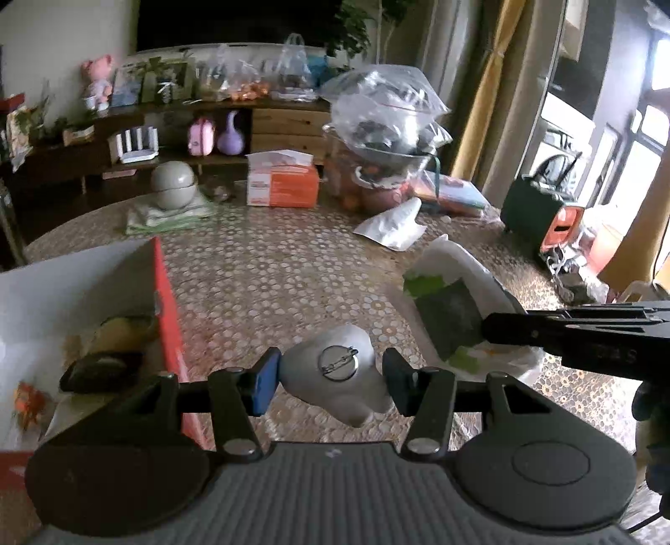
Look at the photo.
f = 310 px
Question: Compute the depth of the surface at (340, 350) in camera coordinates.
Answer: About 0.14 metres.

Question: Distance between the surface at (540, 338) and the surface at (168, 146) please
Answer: About 2.06 metres.

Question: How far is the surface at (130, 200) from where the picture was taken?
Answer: About 0.53 metres.

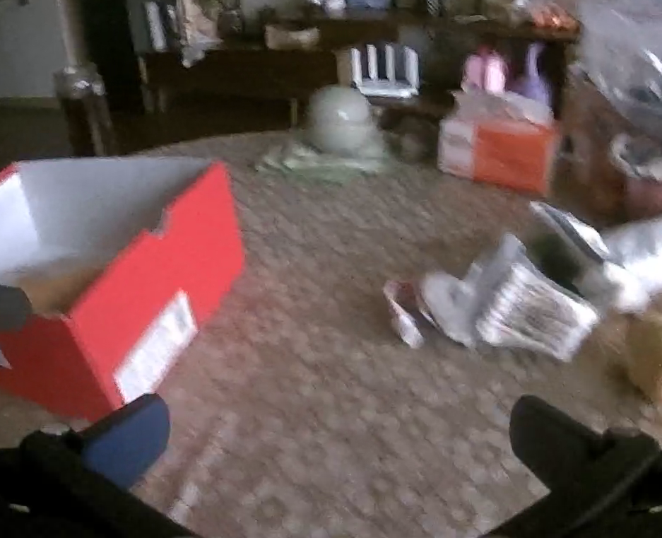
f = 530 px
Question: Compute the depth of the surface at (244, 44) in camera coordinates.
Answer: About 2.14 metres.

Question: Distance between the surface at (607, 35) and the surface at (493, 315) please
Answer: About 0.32 metres.

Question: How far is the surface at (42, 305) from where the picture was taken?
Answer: About 0.31 metres.

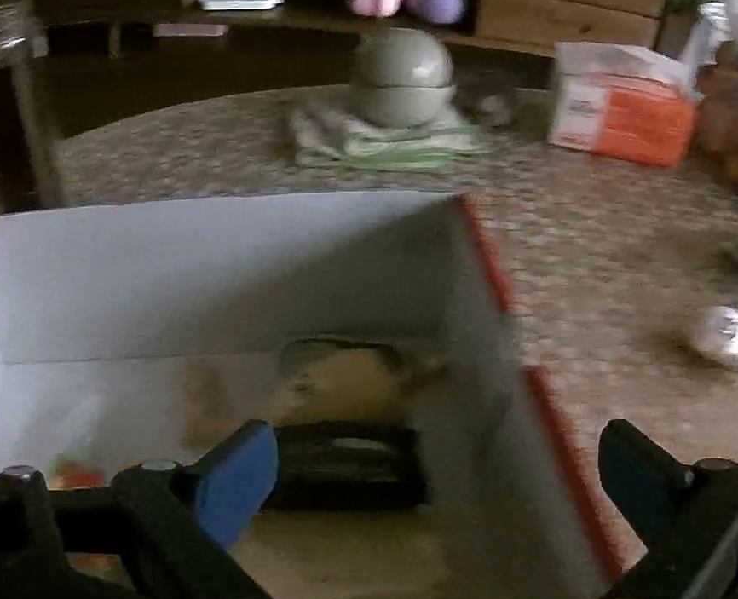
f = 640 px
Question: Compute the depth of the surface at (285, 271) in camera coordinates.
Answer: About 0.33 metres.

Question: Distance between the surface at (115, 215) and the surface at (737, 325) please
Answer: About 0.37 metres.

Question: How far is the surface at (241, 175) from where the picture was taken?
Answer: About 0.50 metres.

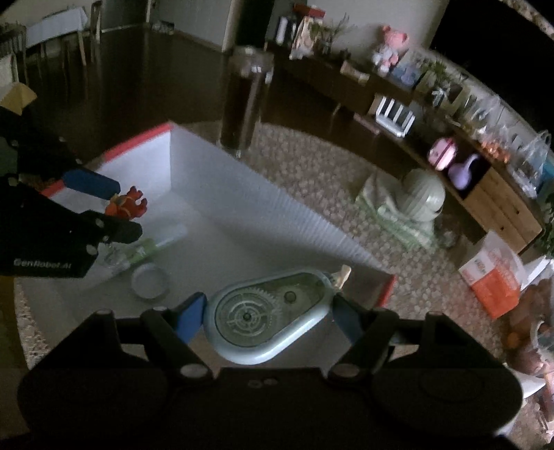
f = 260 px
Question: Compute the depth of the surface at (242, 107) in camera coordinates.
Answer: About 0.34 metres.

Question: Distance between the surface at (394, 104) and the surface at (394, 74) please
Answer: About 0.27 metres.

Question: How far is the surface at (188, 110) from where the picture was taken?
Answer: About 1.48 metres.

